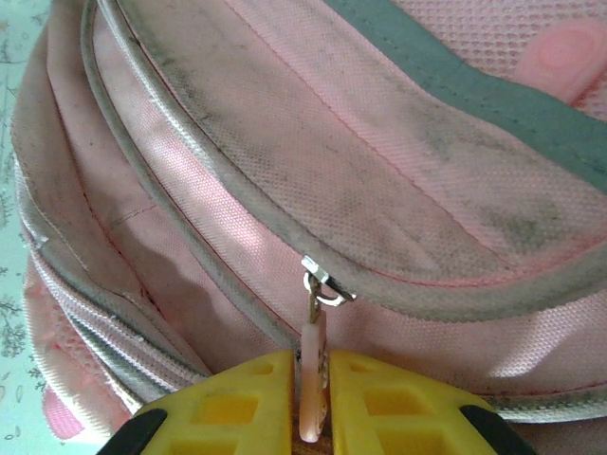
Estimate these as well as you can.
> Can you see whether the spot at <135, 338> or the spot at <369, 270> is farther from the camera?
the spot at <135, 338>
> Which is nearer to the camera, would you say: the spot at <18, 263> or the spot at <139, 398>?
The spot at <139, 398>.
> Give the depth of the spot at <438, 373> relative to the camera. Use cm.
It's 8.8 cm away.
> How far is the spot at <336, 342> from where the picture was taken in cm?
It's about 9.4 cm away.
